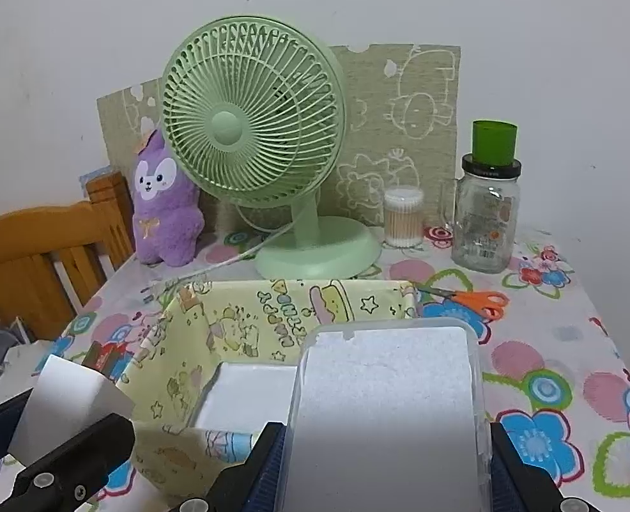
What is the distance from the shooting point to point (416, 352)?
11.1 centimetres

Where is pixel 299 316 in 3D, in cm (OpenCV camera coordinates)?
(-1.3, 5.0, 32.7)

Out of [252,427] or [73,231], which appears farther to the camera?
[73,231]

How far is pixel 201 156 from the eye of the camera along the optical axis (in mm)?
401

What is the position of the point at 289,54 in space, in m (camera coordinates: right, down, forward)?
(-0.030, -0.186, 0.327)

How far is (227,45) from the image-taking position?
33.6 centimetres

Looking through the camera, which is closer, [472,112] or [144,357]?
[144,357]

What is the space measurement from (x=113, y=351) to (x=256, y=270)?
0.727 feet

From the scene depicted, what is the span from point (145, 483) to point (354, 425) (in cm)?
26.5

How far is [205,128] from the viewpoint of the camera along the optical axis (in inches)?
14.80

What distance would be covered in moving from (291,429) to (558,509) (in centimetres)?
7.4

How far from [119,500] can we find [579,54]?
752 mm

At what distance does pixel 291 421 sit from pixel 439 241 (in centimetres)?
48.7

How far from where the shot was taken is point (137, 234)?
0.587m

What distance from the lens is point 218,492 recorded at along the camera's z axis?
0.254 ft

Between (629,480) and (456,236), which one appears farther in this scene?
(456,236)

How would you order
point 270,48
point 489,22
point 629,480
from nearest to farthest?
1. point 629,480
2. point 270,48
3. point 489,22

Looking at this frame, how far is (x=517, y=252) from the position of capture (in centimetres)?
50.1

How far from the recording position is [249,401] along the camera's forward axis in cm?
32.5

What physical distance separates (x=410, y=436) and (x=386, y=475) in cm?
1.2

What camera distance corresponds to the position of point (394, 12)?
46.6cm

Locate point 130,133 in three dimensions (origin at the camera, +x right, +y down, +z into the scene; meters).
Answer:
(-0.329, -0.226, 0.622)

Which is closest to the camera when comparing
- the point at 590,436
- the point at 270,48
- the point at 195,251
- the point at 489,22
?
the point at 590,436
